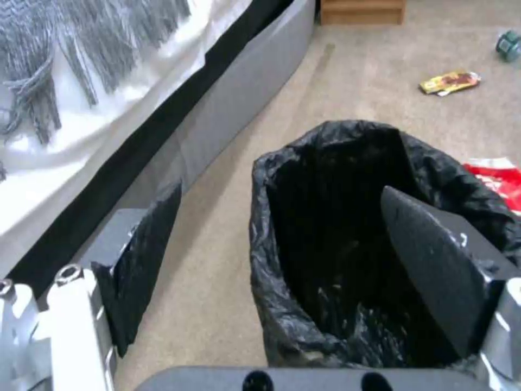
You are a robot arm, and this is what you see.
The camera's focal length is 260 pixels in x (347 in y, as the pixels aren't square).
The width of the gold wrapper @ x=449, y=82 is 69 mm.
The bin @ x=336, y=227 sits 424 mm from the camera.
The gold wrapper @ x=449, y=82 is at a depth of 885 mm.
